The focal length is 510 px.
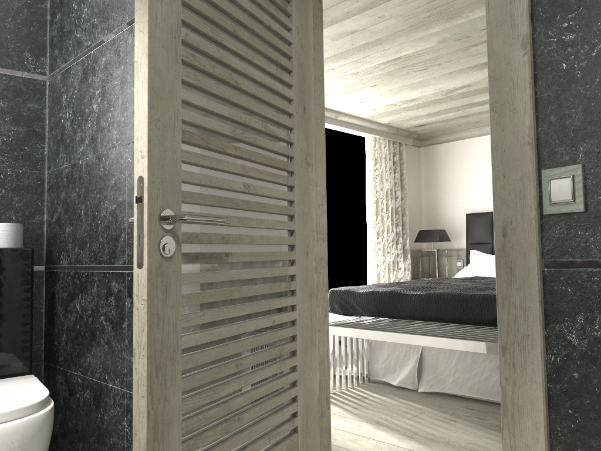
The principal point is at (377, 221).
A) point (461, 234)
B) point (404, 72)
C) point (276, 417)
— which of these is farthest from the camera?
point (461, 234)

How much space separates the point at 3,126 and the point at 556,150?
301cm

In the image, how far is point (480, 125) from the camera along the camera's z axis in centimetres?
693

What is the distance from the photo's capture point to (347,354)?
4.28m

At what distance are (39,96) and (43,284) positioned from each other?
43.6 inches

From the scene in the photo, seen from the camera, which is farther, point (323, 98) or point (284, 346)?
point (323, 98)

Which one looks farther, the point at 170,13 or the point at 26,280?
the point at 26,280

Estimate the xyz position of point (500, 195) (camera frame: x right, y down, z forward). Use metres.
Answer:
(0.38, -0.08, 1.57)

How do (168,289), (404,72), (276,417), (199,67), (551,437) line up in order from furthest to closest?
1. (404,72)
2. (276,417)
3. (199,67)
4. (168,289)
5. (551,437)

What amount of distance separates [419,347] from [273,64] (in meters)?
2.66

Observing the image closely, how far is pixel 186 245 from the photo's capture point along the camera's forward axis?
166 cm

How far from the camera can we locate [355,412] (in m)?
3.58

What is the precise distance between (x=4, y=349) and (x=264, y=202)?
1724mm

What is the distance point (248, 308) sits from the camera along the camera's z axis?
193 centimetres

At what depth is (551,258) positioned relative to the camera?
4.77 feet

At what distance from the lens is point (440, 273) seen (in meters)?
7.48

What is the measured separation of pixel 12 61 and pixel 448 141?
18.0 ft

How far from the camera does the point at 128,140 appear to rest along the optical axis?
233 centimetres

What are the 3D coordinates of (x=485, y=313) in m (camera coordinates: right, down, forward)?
(0.80, 0.67, 3.78)

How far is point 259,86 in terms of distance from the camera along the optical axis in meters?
2.10

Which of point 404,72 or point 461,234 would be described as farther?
point 461,234

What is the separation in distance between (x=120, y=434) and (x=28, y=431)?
1.23 feet

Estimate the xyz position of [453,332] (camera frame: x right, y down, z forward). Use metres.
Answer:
(0.52, 0.75, 3.47)
